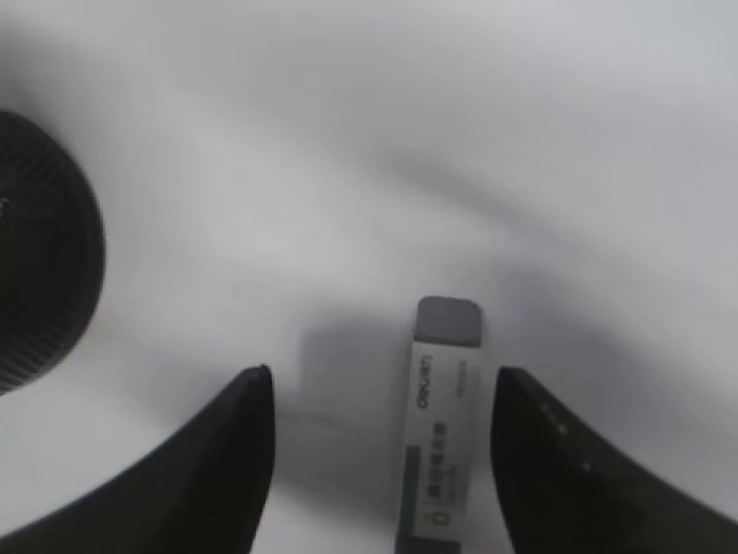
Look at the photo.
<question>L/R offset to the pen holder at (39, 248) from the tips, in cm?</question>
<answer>left: 7</answer>
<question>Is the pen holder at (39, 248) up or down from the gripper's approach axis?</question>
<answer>up</answer>
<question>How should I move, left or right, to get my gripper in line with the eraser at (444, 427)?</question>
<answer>right</answer>
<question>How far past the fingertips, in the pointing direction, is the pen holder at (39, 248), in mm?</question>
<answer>15</answer>
